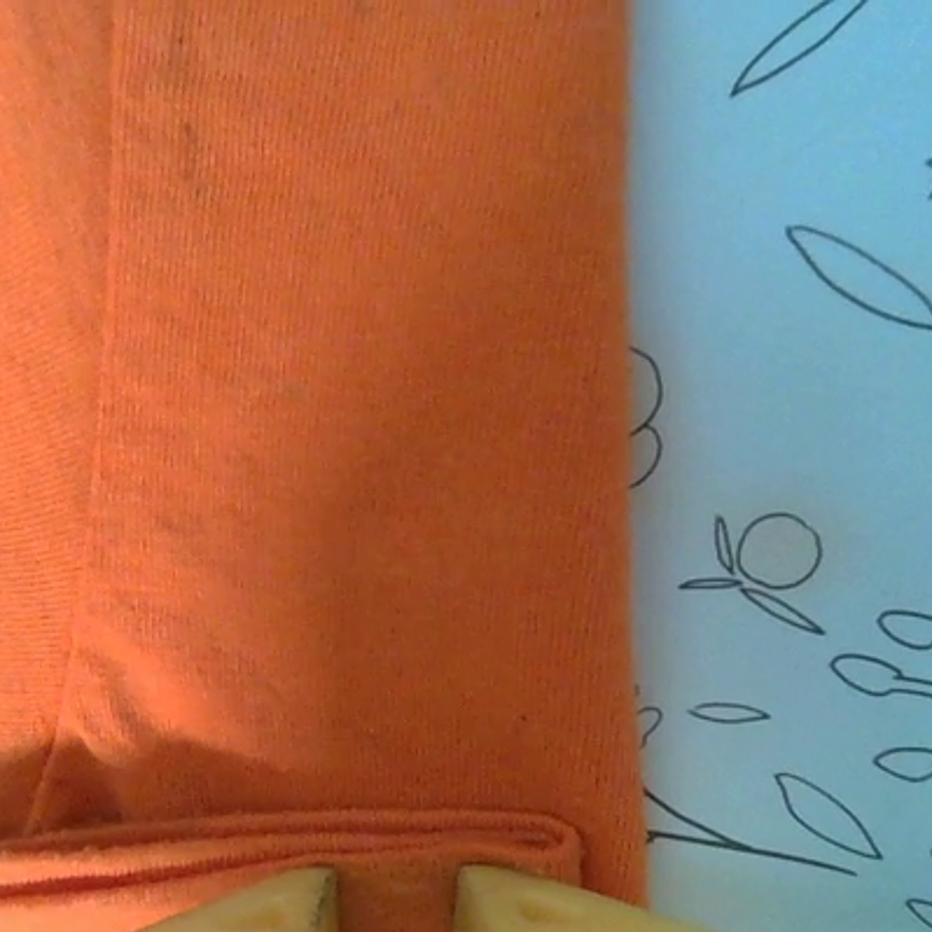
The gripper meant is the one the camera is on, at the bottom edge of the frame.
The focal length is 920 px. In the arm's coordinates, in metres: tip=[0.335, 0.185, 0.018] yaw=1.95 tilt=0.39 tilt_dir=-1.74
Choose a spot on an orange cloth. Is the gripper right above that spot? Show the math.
Orange cloth: at (134, 407)
Spot straight below the gripper: (414, 888)
Error right in the picture ≈ -0.031 m
Error up in the picture ≈ 0.050 m
Picture right, in the arm's axes = (cos(yaw), sin(yaw)) = (cos(1.95), sin(1.95)) = (-0.370, 0.929)
Picture up, in the arm's axes = (-sin(yaw), cos(yaw)) = (-0.929, -0.370)
Move = error right * picture right + error up * picture up = -0.031 * (-0.370, 0.929) + 0.050 * (-0.929, -0.370) = (-0.035, -0.047) m
Target = tip + move = (0.335, 0.185) + (-0.035, -0.047) = (0.300, 0.138) m
Length of the move = sqrt((-0.035)^2 + (-0.047)^2) = 0.059 m
Lined up (within 0.02 m)? 0.059 >= 0.02, so no
